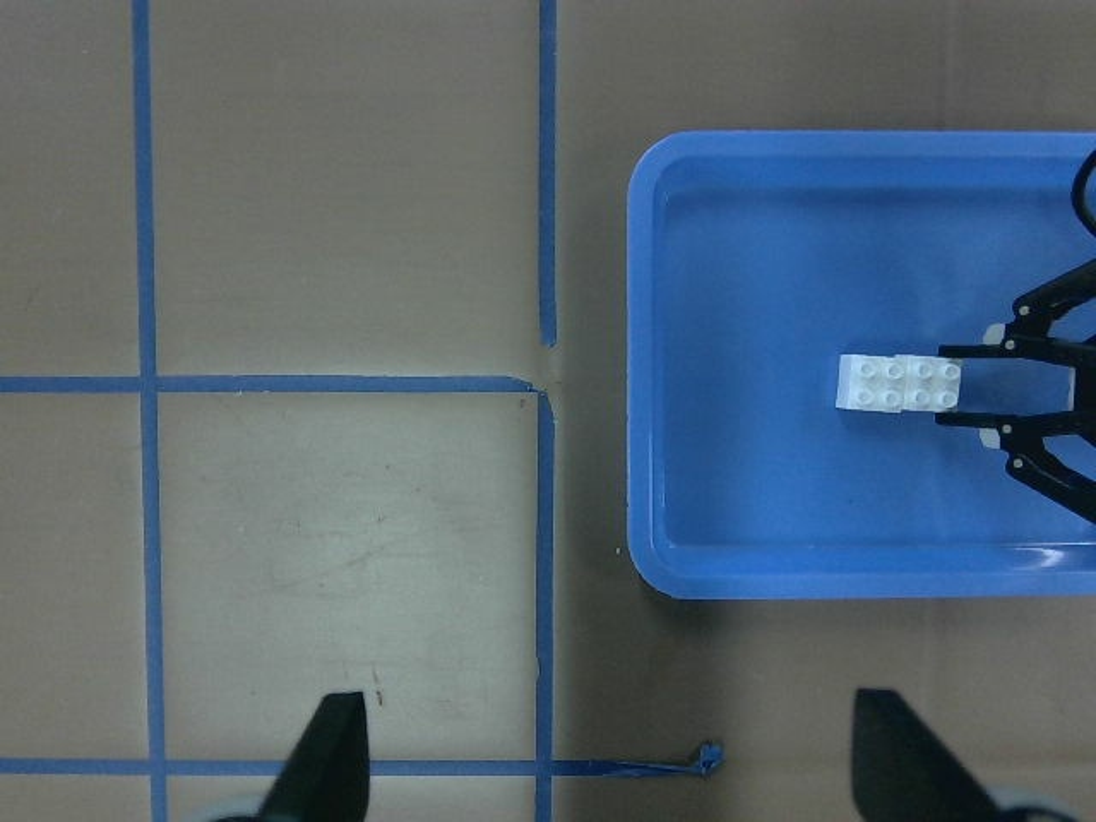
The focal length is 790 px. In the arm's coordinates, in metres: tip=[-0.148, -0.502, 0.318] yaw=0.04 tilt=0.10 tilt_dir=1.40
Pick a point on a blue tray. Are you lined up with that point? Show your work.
Blue tray: pixel (790, 249)
Spot straight below the gripper: (567, 499)
Offset right in the picture: about 0.137 m
Offset up in the picture: about 0.149 m
Picture right, in the arm's axes = (cos(yaw), sin(yaw)) = (cos(0.04), sin(0.04)) = (0.999, 0.040)
Picture up, in the arm's axes = (-sin(yaw), cos(yaw)) = (-0.040, 0.999)
Move = offset right * picture right + offset up * picture up = 0.137 * (0.999, 0.040) + 0.149 * (-0.040, 0.999) = (0.131, 0.154) m
Goal = tip + move = (-0.148, -0.502) + (0.131, 0.154) = (-0.017, -0.348) m
Length of the move = sqrt(0.131^2 + 0.154^2) = 0.202 m
Lined up (within 0.02 m)? 0.202 >= 0.02, so no
